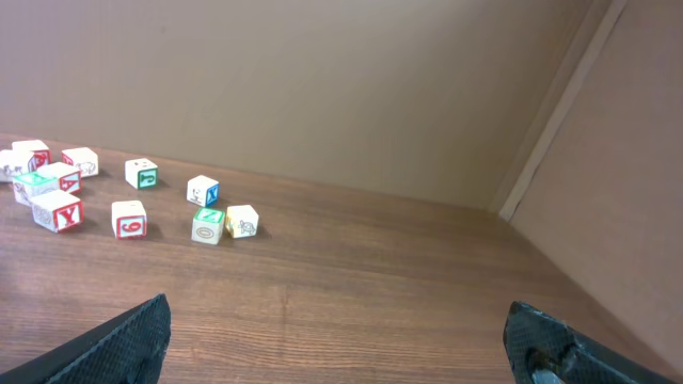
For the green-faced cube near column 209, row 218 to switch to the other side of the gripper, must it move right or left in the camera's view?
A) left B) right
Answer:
B
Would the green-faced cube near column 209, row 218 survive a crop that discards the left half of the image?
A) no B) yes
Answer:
A
